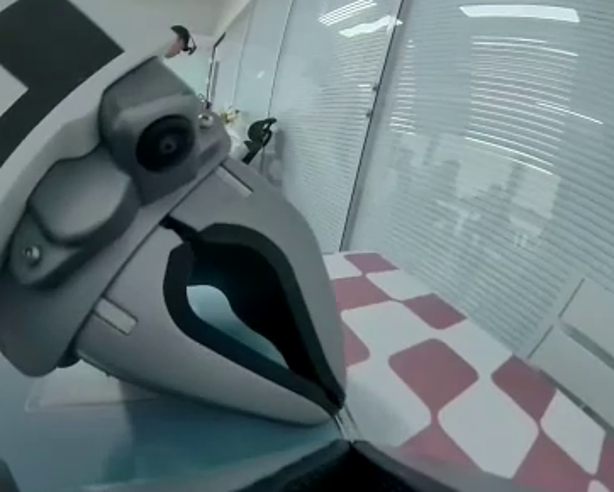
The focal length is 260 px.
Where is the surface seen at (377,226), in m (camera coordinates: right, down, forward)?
(0.272, -0.083, 0.995)

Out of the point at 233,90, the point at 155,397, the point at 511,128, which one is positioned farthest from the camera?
the point at 233,90

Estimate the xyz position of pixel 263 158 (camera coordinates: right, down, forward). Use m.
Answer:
(-0.331, -0.666, 1.999)

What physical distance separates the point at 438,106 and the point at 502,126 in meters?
0.231

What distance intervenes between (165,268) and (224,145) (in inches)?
2.46

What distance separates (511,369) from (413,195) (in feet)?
2.372

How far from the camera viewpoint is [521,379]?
0.182 meters

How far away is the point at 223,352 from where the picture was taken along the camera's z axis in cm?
10.0

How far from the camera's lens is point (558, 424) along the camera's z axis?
12.5 cm

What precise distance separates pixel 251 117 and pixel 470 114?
6.355 ft

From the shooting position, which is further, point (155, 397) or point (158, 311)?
point (155, 397)

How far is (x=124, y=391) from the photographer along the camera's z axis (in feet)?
0.459

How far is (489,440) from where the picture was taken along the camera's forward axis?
0.122m

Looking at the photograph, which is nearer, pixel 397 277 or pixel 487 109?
pixel 397 277

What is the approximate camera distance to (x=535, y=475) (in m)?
0.088

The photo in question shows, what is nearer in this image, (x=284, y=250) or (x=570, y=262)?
(x=284, y=250)

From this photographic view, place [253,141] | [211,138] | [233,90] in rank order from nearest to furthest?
[211,138], [253,141], [233,90]

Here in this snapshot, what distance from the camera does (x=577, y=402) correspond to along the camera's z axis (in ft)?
0.997

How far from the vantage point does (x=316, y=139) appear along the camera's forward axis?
1354 mm

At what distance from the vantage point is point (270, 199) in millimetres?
126

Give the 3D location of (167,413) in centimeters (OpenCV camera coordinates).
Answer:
(-9.2, 9.6, 12.9)

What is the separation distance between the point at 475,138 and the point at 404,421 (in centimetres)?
77.7

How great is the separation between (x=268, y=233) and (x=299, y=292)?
31 millimetres
